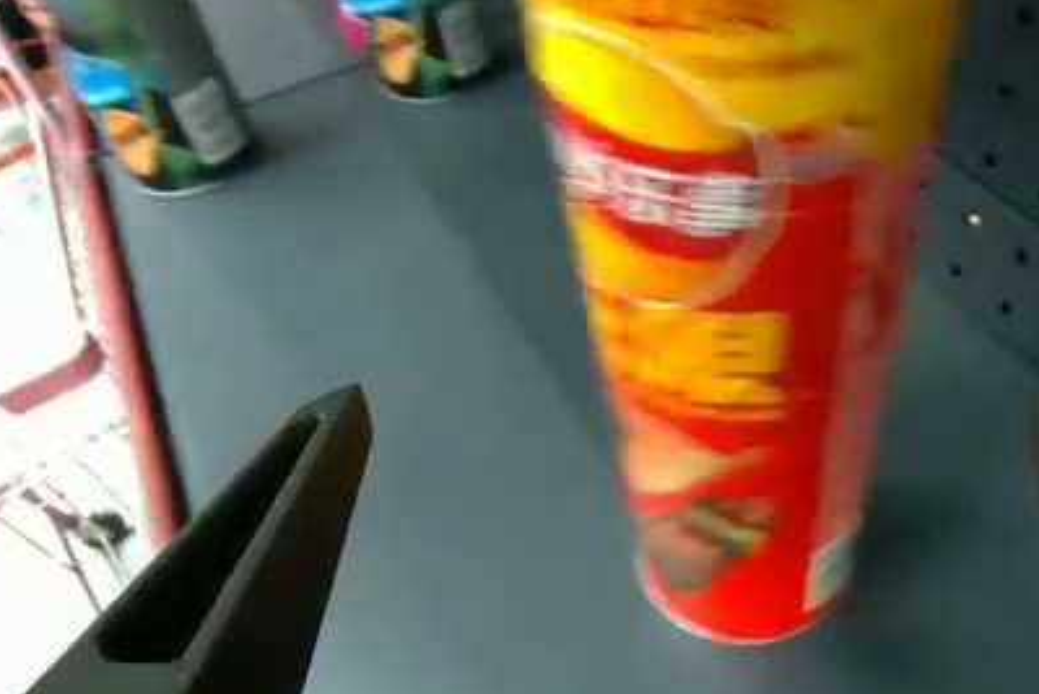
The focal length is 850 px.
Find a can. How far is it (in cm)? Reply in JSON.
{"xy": [146, 71], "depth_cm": 37.7}
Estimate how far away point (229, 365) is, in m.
0.34
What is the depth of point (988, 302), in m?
0.32
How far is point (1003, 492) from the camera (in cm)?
27.9
